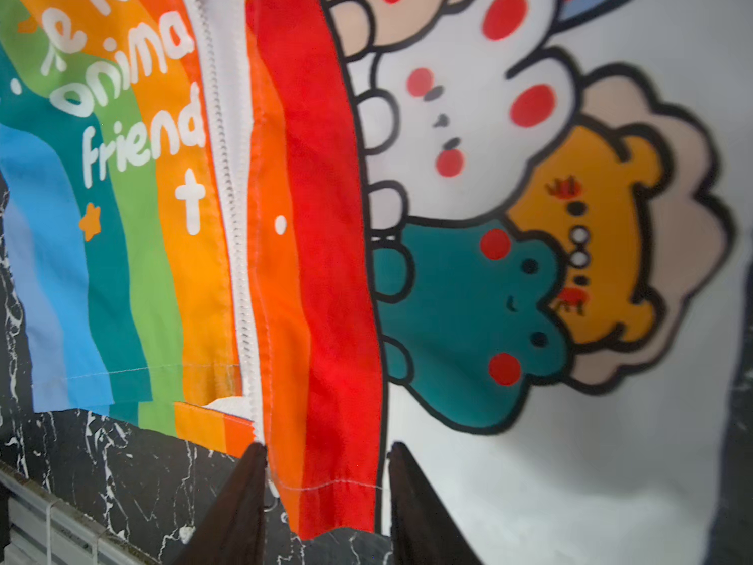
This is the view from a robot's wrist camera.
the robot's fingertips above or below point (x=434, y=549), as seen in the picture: Above
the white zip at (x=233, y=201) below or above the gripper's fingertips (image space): Above
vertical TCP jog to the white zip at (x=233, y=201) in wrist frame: Up: 4.1 cm
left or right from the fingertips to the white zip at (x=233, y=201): Left
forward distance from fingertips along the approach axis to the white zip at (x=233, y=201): 9.7 cm
